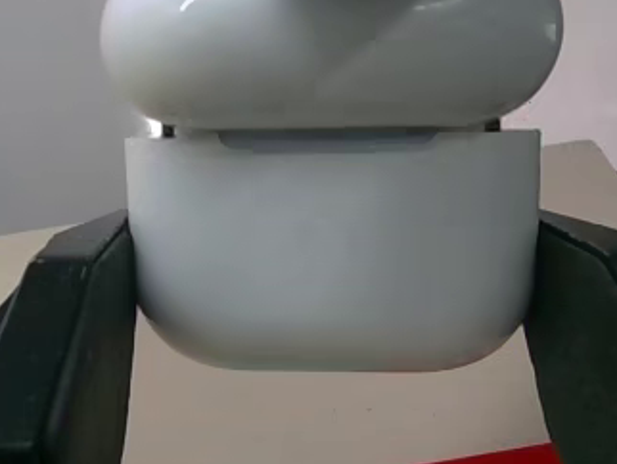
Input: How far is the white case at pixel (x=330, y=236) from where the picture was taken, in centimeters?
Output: Approx. 8.5 cm
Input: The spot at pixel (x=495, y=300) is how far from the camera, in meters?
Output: Approx. 0.088 m
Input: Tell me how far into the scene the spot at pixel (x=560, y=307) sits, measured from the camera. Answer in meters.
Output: Approx. 0.088 m
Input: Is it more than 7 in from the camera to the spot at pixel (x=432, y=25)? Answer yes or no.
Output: No
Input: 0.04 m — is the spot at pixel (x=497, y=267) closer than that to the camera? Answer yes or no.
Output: No
